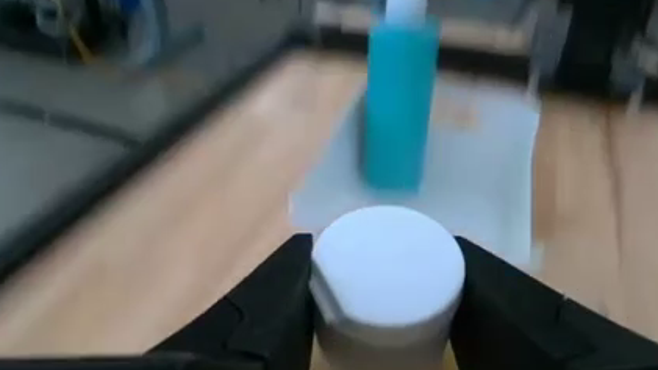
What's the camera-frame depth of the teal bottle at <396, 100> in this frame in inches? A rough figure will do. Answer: 14 in
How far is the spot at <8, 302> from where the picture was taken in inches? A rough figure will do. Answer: 13 in
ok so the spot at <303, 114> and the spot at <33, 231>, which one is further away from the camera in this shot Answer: The spot at <303, 114>
